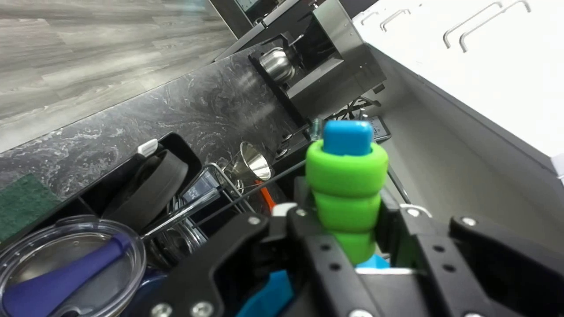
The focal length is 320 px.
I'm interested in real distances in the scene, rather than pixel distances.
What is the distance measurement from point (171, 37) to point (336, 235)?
3514 millimetres

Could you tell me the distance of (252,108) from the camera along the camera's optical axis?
1.161 m

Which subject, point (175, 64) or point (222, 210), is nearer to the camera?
point (222, 210)

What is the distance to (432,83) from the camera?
1.775 ft

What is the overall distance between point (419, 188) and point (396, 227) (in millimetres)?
852

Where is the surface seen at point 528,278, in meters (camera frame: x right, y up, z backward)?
(0.076, -0.037, -0.100)

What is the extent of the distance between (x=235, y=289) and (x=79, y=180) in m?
0.411

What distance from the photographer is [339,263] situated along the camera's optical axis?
0.091 m

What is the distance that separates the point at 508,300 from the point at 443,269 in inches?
1.64

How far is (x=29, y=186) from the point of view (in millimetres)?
360

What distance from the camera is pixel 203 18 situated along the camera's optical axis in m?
4.369

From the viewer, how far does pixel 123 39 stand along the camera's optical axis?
248.2cm

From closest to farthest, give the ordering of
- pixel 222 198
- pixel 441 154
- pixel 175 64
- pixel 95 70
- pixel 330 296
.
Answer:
1. pixel 330 296
2. pixel 222 198
3. pixel 441 154
4. pixel 95 70
5. pixel 175 64

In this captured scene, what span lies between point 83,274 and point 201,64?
3.505m

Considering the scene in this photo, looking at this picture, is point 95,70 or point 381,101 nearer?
point 381,101

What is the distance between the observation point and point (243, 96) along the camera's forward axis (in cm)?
114.8

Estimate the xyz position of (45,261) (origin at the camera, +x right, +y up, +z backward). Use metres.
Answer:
(-0.157, -0.067, -0.215)

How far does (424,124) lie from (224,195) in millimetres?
978

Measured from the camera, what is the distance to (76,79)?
1827mm

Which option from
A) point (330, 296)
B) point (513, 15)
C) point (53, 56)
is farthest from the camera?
point (53, 56)

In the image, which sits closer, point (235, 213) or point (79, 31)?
point (235, 213)

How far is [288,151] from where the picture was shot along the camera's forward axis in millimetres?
980

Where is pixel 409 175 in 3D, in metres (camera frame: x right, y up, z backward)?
(0.392, -0.049, -0.995)
